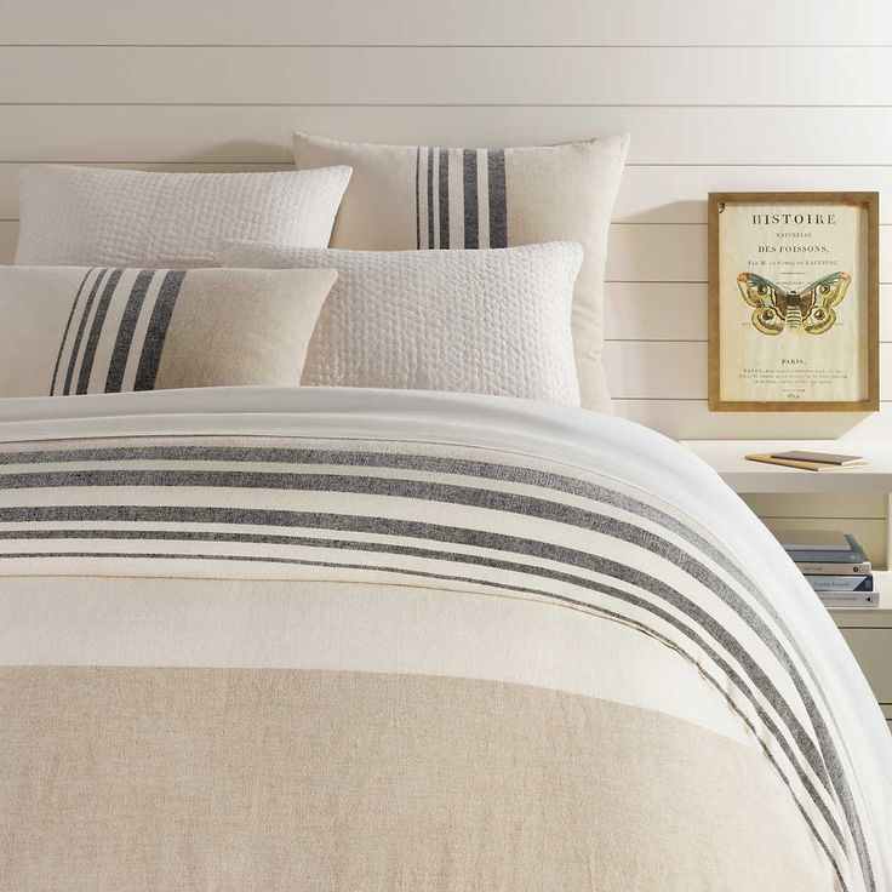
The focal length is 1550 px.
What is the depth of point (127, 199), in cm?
292.0
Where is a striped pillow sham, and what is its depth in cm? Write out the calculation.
Location: (486, 211)
Edge pixels: (295, 146), (605, 252)
Apparent span = √((605 - 295)² + (252 - 146)²) = 328 px
Real span ≈ 64.7 cm
Depth = focal length · real span / apparent span = 1550 · 64.7 / 328 = 305.7 cm
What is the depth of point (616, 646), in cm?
173.9
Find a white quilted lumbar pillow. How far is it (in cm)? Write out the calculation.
Location: (439, 319)
Edge pixels: (217, 257), (570, 333)
Apparent span = √((570 - 217)² + (333 - 257)²) = 361 px
Real span ≈ 60.9 cm
Depth = focal length · real span / apparent span = 1550 · 60.9 / 361 = 261.5 cm
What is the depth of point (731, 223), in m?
3.237
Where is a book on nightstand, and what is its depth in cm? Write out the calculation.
Location: (808, 459)
Edge pixels: (744, 456), (865, 463)
Apparent span = √((865 - 744)² + (463 - 456)²) = 121 px
Real span ≈ 23.5 cm
Depth = focal length · real span / apparent span = 1550 · 23.5 / 121 = 301.0 cm
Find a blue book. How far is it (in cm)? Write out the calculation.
Location: (841, 583)
Edge pixels: (806, 579), (873, 583)
Apparent span = √((873 - 806)² + (583 - 579)²) = 67 px
Real span ≈ 13.0 cm
Depth = focal length · real span / apparent span = 1550 · 13.0 / 67 = 300.7 cm
